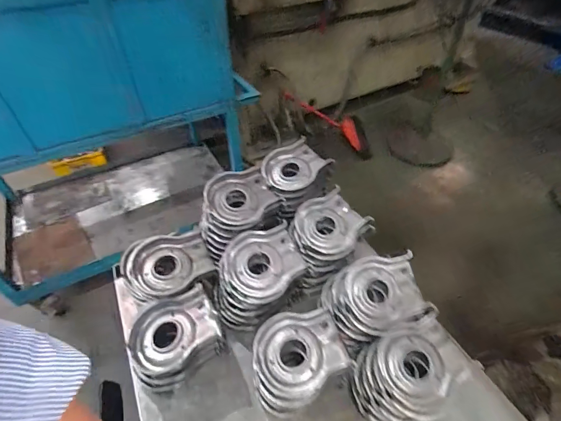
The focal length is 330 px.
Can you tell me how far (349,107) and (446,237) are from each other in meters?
1.20

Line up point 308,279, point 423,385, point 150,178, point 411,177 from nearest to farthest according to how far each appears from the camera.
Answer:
point 423,385, point 308,279, point 150,178, point 411,177

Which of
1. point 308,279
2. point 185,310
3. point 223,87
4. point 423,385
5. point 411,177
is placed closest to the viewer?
point 423,385

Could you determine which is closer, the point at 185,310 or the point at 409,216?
the point at 185,310

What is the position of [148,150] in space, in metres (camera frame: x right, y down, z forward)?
(-0.749, -0.340, 1.869)

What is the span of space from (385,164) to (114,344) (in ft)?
5.57

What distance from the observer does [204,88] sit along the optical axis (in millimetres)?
1165

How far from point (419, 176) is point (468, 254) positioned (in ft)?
1.77

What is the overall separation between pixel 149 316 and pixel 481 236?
1.88 metres

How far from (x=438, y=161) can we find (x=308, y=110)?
2.896 ft

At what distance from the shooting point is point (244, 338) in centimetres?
57.1

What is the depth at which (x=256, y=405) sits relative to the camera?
1.611 feet

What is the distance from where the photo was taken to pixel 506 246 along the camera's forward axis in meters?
1.76

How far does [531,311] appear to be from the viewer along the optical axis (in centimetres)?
146.1

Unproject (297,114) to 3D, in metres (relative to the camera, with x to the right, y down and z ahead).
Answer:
(0.112, -0.636, 2.174)

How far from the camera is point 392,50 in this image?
7.283 feet

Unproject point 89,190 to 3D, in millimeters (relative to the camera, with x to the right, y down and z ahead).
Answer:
(-997, -104, 1714)

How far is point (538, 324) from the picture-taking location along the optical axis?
4.543ft

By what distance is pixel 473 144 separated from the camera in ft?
6.65

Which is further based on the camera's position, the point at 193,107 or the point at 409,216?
the point at 409,216

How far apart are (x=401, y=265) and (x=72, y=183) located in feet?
5.91

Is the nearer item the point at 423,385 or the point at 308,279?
the point at 423,385

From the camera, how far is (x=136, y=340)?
18.40 inches
